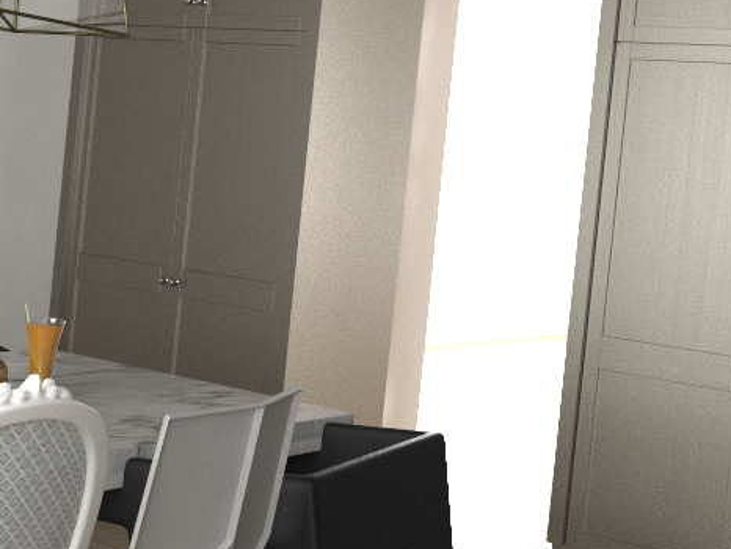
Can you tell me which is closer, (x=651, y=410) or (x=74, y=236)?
(x=651, y=410)

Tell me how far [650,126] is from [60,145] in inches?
111

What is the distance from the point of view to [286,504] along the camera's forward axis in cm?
217

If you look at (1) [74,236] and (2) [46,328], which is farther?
(1) [74,236]

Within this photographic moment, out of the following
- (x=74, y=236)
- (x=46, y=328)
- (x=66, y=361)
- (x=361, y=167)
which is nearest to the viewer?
(x=46, y=328)

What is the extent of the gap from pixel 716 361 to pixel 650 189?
0.49 meters

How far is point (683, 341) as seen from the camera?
363 centimetres

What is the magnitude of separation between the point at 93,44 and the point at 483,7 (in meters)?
4.68

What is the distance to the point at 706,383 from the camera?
11.8 ft

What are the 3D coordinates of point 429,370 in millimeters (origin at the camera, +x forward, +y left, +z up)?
(7844, -359, -539)

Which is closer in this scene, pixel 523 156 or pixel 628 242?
pixel 628 242

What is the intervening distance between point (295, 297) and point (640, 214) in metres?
1.16

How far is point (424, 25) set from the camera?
484 cm

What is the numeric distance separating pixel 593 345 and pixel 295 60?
52.6 inches

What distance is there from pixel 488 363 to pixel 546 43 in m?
2.66

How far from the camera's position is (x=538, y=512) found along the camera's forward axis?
15.3 feet

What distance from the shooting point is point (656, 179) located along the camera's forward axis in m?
3.66

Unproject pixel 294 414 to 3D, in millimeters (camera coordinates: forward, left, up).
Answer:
(2085, 105, -208)

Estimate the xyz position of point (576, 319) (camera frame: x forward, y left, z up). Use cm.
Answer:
(377, -57, -12)

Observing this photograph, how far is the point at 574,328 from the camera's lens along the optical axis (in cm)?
377

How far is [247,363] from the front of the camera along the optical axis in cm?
445

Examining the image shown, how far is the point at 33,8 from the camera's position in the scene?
8.69 feet

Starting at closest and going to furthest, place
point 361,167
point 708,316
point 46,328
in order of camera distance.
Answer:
point 46,328 → point 708,316 → point 361,167
